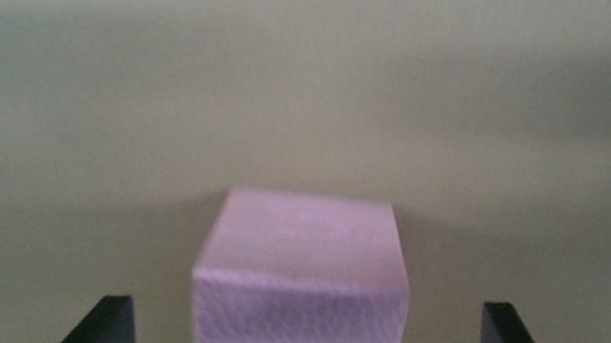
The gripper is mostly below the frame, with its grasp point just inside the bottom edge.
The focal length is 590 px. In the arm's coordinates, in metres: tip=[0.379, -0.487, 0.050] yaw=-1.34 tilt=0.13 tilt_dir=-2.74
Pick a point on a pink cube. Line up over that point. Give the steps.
Pink cube: at (297, 322)
Going straight down, the gripper lands at: (309, 332)
Gap right in the picture ≈ -0.003 m
Gap up in the picture ≈ 0.004 m
Picture right, in the arm's axes = (cos(yaw), sin(yaw)) = (cos(-1.34), sin(-1.34)) = (0.229, -0.973)
Picture up, in the arm's axes = (-sin(yaw), cos(yaw)) = (0.973, 0.229)
Move = gap right × picture right + gap up × picture up = -0.003 × (0.229, -0.973) + 0.004 × (0.973, 0.229) = (0.003, 0.004) m
Target = tip + move = (0.379, -0.487) + (0.003, 0.004) = (0.382, -0.483) m
Length of the move = √(0.003² + 0.004²) = 0.005 m
Lined up already (within 0.02 m)? 0.005 < 0.02, so yes
